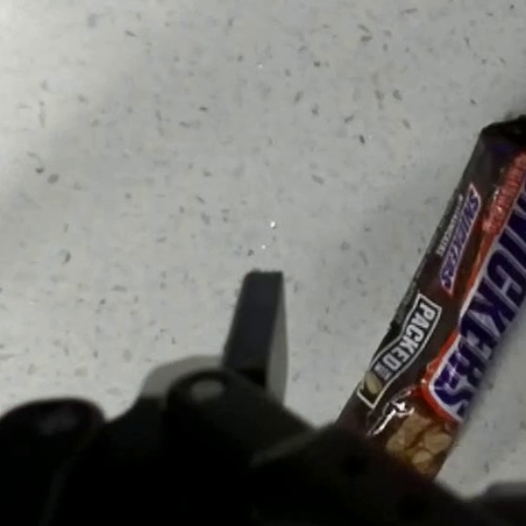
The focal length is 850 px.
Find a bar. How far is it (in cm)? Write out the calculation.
Position in the image: (471, 291)
Opposite edges: (420, 262), (519, 312)
Apparent size = √((519 - 420)² + (312 - 262)²) = 111 px
Physical size ≈ 3.1 cm
Depth = focal length · physical size / apparent size = 850 · 3.1 / 111 = 23.7 cm
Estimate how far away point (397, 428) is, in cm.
24.0
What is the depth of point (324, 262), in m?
0.26
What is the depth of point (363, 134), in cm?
25.7
